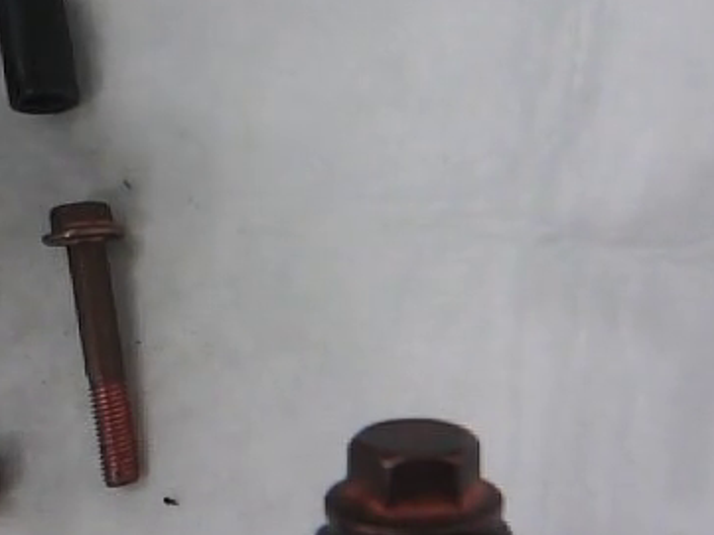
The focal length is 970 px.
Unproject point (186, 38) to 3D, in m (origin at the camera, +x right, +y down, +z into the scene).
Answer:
(-0.045, -0.061, 0.266)

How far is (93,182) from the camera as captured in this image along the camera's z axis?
26.8cm

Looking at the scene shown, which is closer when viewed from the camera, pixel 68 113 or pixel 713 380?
pixel 713 380

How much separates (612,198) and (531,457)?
0.224ft

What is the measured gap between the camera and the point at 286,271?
0.841 ft

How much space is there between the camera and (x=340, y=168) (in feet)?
0.838

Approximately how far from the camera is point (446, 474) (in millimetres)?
96

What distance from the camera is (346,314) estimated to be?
0.829 ft

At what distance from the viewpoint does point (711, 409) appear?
9.21 inches

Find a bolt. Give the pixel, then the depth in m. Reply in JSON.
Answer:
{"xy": [413, 472], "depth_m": 0.096}

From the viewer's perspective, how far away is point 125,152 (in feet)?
0.875

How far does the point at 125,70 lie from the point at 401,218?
0.086 m

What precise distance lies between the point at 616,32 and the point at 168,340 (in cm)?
14.1

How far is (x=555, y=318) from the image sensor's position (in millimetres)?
243

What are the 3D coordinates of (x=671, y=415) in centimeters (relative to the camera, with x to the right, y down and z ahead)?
(7.8, 3.7, 23.6)

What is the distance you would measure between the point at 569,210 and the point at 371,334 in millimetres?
60
